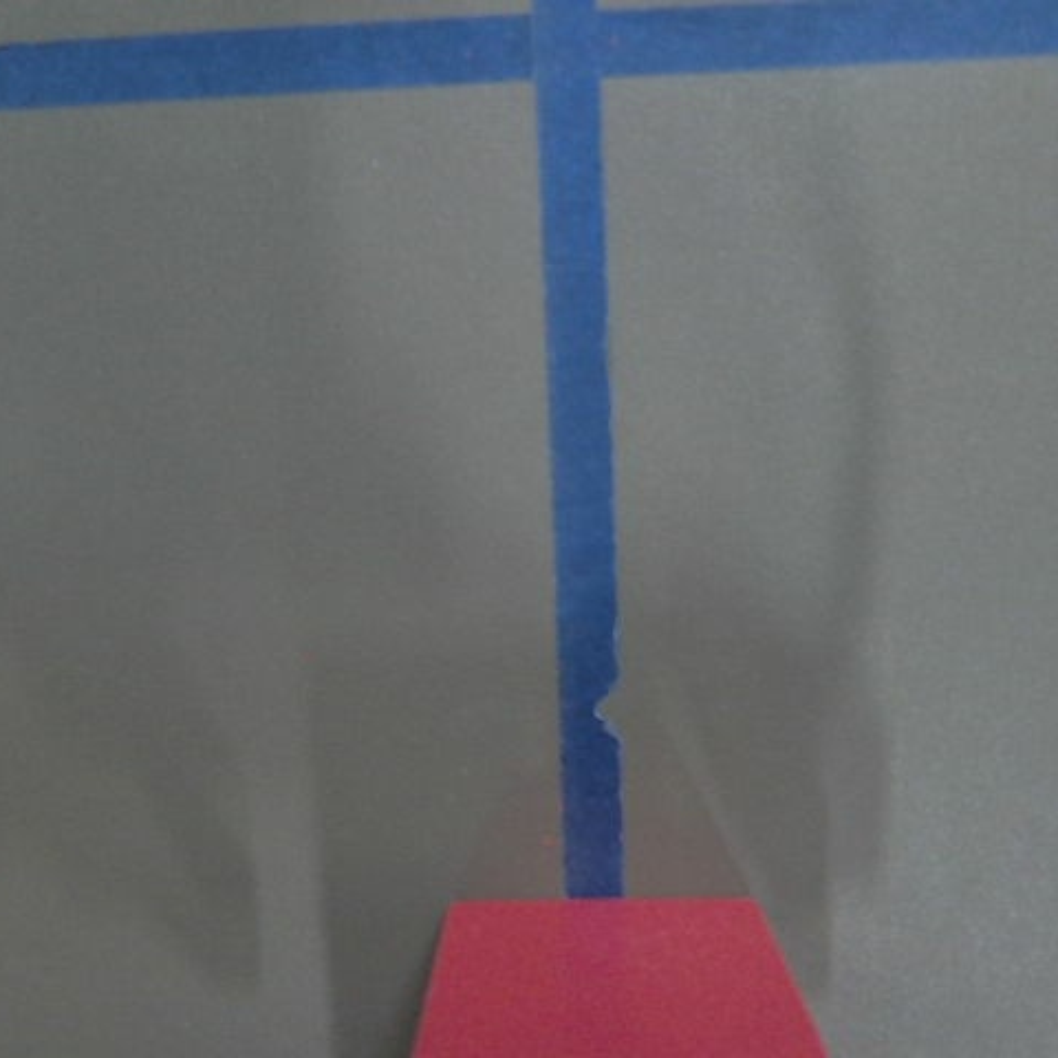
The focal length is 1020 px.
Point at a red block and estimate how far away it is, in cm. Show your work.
Position in the image: (541, 979)
Endpoints: (433, 978), (792, 978)
Size in the image = 792 - 433 = 359 px
True size ≈ 5.0 cm
Depth = focal length × true size / size in the image = 1020 × 5.0 / 359 = 14.2 cm
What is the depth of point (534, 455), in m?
0.166
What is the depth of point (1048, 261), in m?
0.162
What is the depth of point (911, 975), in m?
0.174
